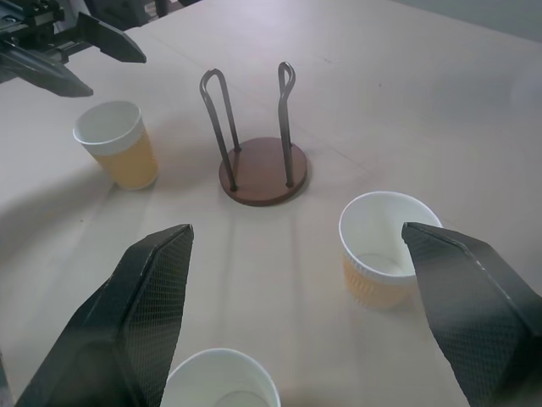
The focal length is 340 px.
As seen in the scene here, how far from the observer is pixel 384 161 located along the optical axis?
401mm

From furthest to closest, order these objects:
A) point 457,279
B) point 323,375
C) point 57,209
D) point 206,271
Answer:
point 57,209 → point 206,271 → point 323,375 → point 457,279

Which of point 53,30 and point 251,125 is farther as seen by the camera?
point 251,125

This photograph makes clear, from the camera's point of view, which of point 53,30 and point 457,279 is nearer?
point 457,279

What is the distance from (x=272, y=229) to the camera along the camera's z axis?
13.91 inches

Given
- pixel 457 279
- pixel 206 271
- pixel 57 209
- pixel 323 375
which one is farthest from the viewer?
pixel 57 209

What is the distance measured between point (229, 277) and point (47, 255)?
20.9cm

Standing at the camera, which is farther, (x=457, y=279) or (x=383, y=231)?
(x=383, y=231)

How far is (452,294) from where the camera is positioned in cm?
7.7

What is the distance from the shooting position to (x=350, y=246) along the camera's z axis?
0.932ft

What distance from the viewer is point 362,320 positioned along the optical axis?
0.29 m

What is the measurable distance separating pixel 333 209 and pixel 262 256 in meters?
0.09

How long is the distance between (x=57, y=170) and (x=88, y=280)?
192 millimetres

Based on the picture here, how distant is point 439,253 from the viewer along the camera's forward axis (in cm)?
8.3

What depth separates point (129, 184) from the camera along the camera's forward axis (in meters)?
0.39

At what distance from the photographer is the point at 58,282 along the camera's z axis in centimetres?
34.1

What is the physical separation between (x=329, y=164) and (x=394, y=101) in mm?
158

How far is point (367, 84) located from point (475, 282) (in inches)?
19.29

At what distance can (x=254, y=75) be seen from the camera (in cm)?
54.6

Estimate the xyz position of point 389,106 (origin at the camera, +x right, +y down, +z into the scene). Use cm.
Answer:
(17.1, -13.5, 46.5)

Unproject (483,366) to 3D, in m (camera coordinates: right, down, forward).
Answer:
(0.044, 0.033, 0.068)

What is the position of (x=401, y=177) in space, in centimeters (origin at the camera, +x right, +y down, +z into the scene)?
(15.5, -3.0, 38.3)

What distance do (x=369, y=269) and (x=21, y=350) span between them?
315 millimetres
